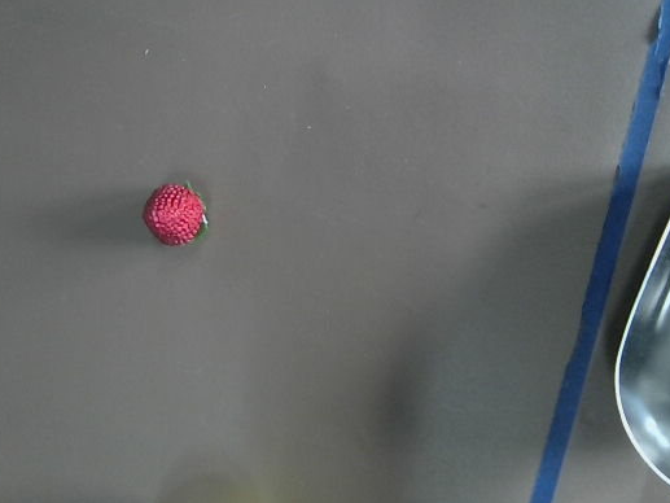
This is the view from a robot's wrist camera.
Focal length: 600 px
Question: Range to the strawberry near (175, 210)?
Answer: 30.7 centimetres.

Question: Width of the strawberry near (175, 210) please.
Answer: 3.1 centimetres.

